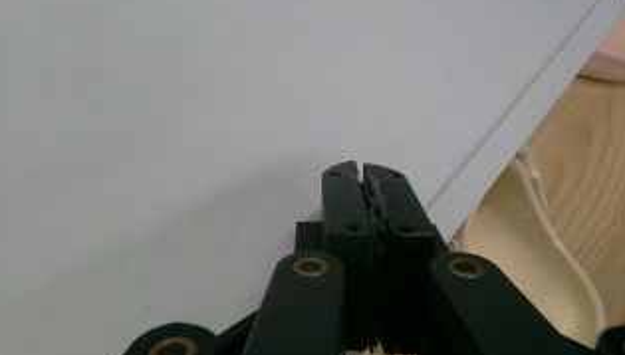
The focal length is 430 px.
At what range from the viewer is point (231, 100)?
0.481 ft

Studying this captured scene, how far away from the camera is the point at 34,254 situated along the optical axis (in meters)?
0.111

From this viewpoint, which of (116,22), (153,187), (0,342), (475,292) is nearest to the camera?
(475,292)

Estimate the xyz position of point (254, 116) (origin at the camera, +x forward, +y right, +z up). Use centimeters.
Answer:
(14.4, -1.9, 2.0)

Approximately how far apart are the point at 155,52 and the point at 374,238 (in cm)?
11.2

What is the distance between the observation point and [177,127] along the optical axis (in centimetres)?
13.9

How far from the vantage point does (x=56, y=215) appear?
0.119 metres

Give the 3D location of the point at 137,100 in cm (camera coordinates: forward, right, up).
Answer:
(14.3, -5.7, 2.5)

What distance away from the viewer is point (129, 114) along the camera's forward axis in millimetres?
140

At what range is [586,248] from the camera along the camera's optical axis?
324 millimetres

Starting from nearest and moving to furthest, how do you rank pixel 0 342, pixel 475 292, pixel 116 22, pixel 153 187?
pixel 475 292 < pixel 0 342 < pixel 153 187 < pixel 116 22

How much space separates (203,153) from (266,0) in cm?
7.1

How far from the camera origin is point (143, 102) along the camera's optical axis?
0.143m

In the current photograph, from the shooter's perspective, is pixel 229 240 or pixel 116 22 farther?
pixel 116 22

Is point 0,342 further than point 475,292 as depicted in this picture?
Yes

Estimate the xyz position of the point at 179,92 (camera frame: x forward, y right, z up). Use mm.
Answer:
(146, -45, 29)

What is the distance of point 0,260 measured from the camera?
4.29 inches

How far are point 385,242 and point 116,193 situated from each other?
82 millimetres

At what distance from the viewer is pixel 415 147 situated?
138mm

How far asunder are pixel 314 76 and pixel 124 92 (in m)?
0.064

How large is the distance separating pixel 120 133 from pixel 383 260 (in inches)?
3.74

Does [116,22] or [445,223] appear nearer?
[445,223]

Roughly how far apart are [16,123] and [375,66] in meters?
0.119
